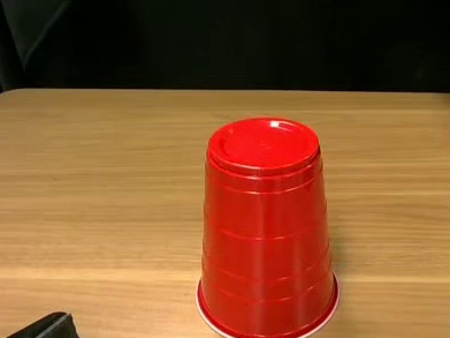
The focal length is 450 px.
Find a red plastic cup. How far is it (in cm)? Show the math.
Pixel: (268, 292)
Edge pixels: (204, 231), (327, 231)
Span in pixels = 327 - 204 = 123 px
True span ≈ 7.5 cm
Distance = focal length · true span / span in pixels = 450 · 7.5 / 123 = 27.4 cm
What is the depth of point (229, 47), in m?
0.648
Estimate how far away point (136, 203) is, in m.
0.394
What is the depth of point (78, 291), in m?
0.306
